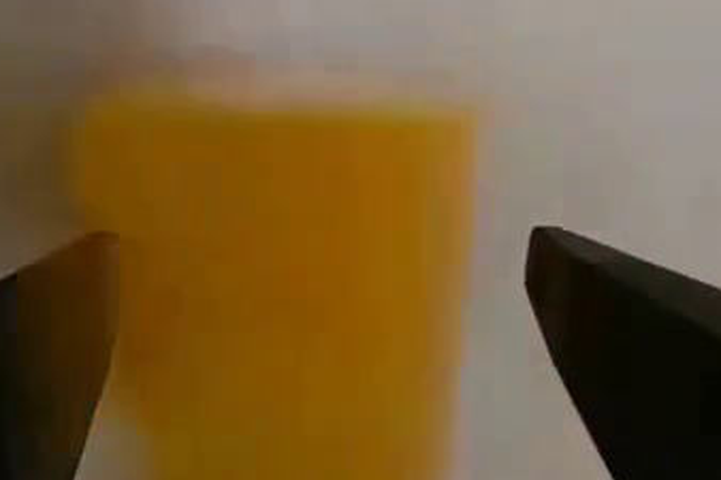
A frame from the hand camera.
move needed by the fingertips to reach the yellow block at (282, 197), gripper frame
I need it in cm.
Left: 0.7 centimetres; up: 0.5 centimetres; forward: 1.1 centimetres
